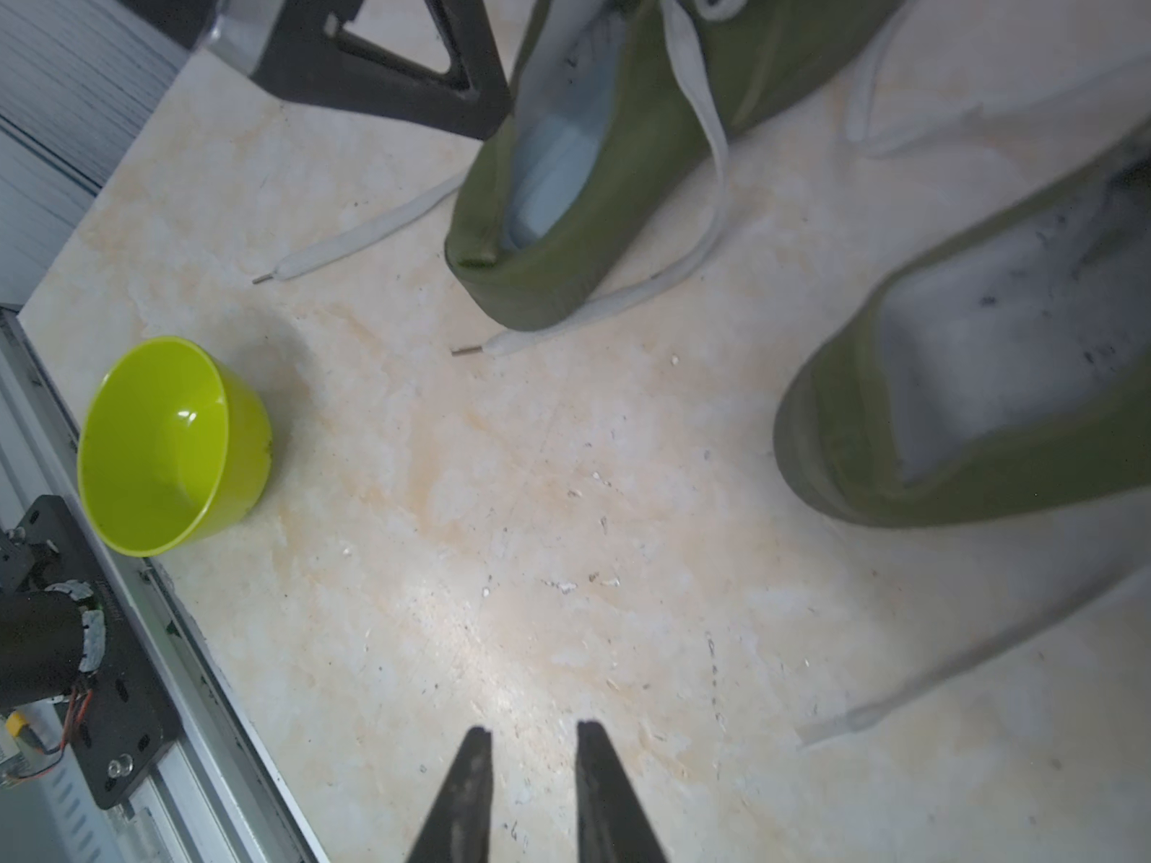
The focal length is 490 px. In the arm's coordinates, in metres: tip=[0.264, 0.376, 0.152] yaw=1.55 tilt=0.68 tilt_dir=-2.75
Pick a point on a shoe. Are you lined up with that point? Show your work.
Shoe: at (1023, 380)
Going straight down, the gripper lands at: (631, 616)
Gap right in the picture ≈ 0.147 m
Gap up in the picture ≈ 0.089 m
Picture right, in the arm's axes = (cos(yaw), sin(yaw)) = (cos(1.55), sin(1.55)) = (0.021, 1.000)
Picture up, in the arm's axes = (-sin(yaw), cos(yaw)) = (-1.000, 0.021)
Move = gap right · picture right + gap up · picture up = 0.147 · (0.021, 1.000) + 0.089 · (-1.000, 0.021) = (-0.086, 0.149) m
New position = tip + move = (0.264, 0.376) + (-0.086, 0.149) = (0.178, 0.525) m
Distance to move = √((-0.086)² + 0.149²) = 0.172 m
Lined up (within 0.02 m)? 0.172 ≥ 0.02, so no
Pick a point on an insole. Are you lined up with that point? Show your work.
Insole: at (1014, 329)
Going straight down, the gripper lands at: (631, 616)
Gap right in the picture ≈ 0.146 m
Gap up in the picture ≈ 0.107 m
Picture right, in the arm's axes = (cos(yaw), sin(yaw)) = (cos(1.55), sin(1.55)) = (0.021, 1.000)
Picture up, in the arm's axes = (-sin(yaw), cos(yaw)) = (-1.000, 0.021)
Move = gap right · picture right + gap up · picture up = 0.146 · (0.021, 1.000) + 0.107 · (-1.000, 0.021) = (-0.104, 0.148) m
New position = tip + move = (0.264, 0.376) + (-0.104, 0.148) = (0.160, 0.524) m
Distance to move = √((-0.104)² + 0.148²) = 0.181 m
Lined up (within 0.02 m)? 0.181 ≥ 0.02, so no
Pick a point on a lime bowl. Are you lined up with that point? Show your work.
Lime bowl: at (176, 434)
Going straight down, the gripper lands at: (631, 616)
Gap right in the picture ≈ -0.281 m
Gap up in the picture ≈ 0.090 m
Picture right, in the arm's axes = (cos(yaw), sin(yaw)) = (cos(1.55), sin(1.55)) = (0.021, 1.000)
Picture up, in the arm's axes = (-sin(yaw), cos(yaw)) = (-1.000, 0.021)
Move = gap right · picture right + gap up · picture up = -0.281 · (0.021, 1.000) + 0.090 · (-1.000, 0.021) = (-0.096, -0.279) m
New position = tip + move = (0.264, 0.376) + (-0.096, -0.279) = (0.168, 0.097) m
Distance to move = √((-0.096)² + (-0.279)²) = 0.295 m
Lined up (within 0.02 m)? 0.295 ≥ 0.02, so no
